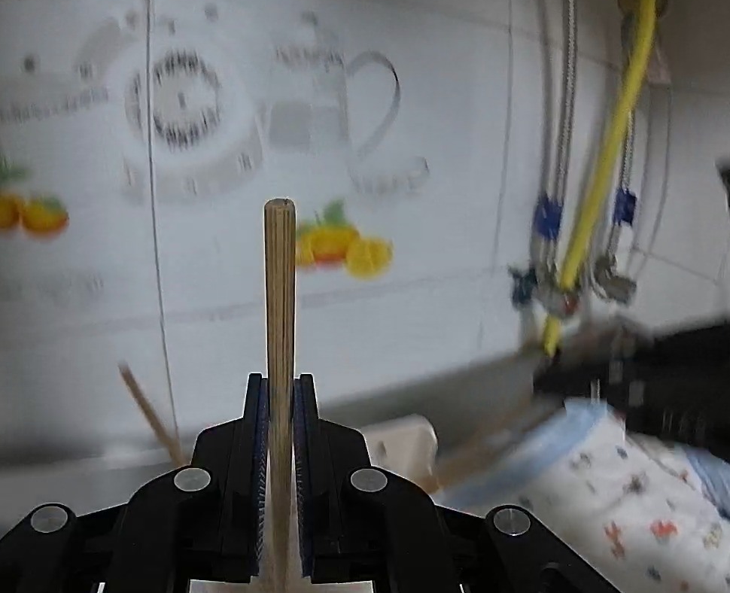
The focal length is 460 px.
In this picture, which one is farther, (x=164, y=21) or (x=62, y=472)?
(x=62, y=472)

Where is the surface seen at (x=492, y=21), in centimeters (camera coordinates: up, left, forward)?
(25.5, -13.2, 37.4)

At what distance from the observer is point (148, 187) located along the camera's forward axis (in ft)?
0.939

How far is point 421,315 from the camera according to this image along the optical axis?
17.93 inches

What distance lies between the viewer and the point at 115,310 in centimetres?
30.5

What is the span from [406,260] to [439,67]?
17.5 cm

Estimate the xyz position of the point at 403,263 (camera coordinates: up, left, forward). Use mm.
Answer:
(30, -35, 419)

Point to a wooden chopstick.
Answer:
(278, 326)

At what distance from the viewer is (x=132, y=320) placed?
0.315 metres

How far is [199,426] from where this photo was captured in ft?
1.245

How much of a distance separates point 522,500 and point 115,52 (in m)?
0.568

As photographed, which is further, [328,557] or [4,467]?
[4,467]

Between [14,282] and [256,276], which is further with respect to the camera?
[256,276]

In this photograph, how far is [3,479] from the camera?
273 mm

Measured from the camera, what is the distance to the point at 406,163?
38.3cm

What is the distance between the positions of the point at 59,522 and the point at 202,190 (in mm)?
280

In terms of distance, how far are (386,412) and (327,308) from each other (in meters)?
0.127

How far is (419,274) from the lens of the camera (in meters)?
0.434
